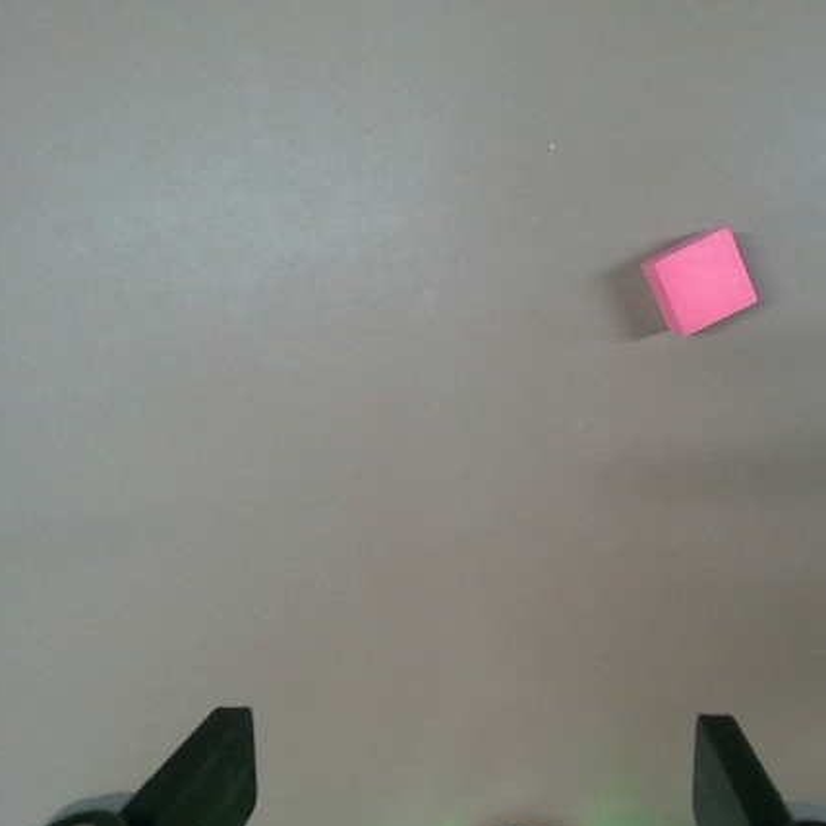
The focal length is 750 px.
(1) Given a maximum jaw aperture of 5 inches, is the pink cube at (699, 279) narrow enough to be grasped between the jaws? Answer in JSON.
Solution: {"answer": true}
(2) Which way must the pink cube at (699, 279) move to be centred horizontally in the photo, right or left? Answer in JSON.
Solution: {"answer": "left"}
